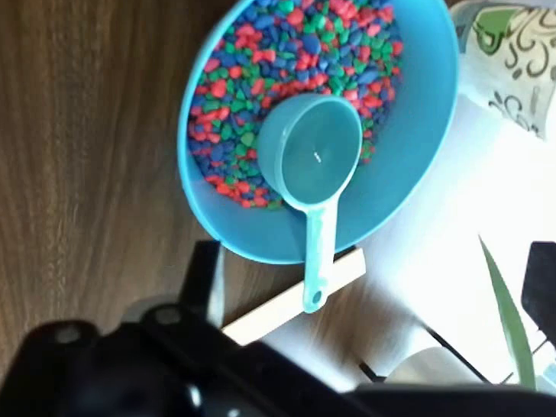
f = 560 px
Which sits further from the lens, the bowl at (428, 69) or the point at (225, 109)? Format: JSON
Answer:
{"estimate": "bowl at (428, 69)"}
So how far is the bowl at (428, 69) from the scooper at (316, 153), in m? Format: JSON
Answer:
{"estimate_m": 0.087}
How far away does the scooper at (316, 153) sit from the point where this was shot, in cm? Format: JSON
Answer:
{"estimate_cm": 32.0}
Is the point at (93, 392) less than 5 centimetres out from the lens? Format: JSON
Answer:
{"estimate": false}
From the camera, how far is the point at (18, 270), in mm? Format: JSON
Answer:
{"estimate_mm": 321}
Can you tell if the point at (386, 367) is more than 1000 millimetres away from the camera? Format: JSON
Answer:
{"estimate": false}
